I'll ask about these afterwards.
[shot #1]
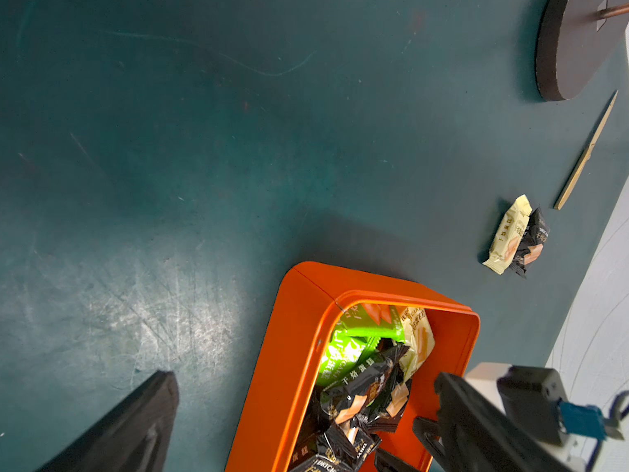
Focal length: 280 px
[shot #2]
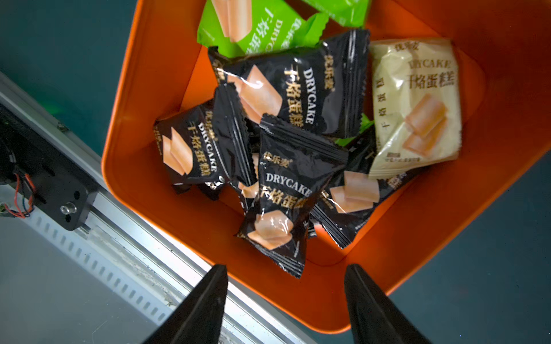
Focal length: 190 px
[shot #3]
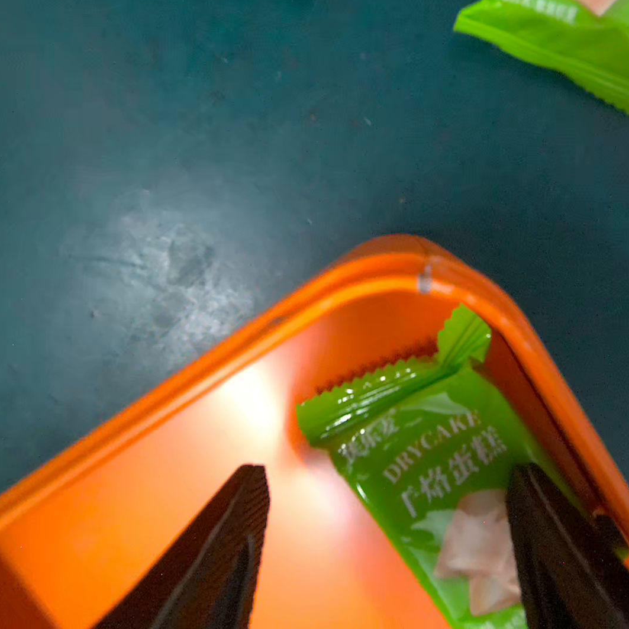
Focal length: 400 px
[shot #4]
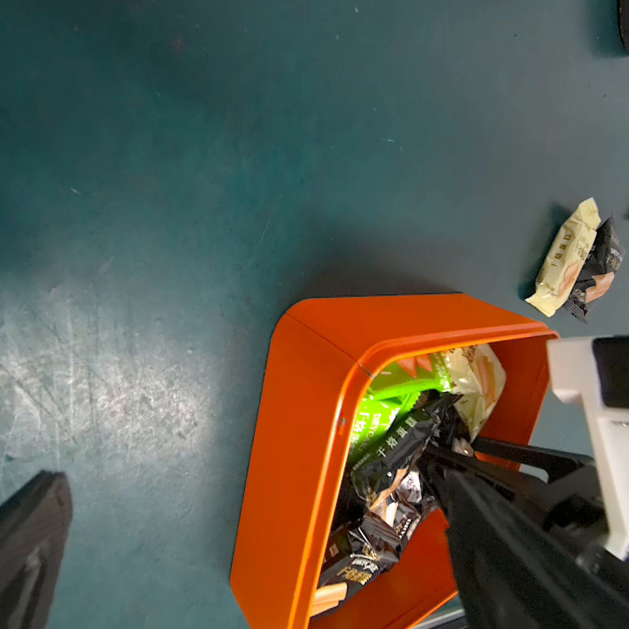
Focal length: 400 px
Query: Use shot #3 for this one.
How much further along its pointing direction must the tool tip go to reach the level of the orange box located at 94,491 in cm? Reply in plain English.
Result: Around 1.5 cm forward.
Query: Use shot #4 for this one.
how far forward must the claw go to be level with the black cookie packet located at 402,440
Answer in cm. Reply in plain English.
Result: 9.4 cm or so.
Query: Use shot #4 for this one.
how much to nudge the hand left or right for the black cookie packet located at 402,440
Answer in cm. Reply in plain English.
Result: Around 7.9 cm right.
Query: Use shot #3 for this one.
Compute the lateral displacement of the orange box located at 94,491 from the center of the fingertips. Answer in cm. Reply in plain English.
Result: Maybe 8.2 cm left.
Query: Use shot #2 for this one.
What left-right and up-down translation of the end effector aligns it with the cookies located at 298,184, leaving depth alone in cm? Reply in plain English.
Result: Move 1.2 cm right and 3.0 cm up to align with the cookies located at 298,184.
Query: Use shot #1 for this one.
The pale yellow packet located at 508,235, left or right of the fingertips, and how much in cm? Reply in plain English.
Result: That's 24.0 cm right.
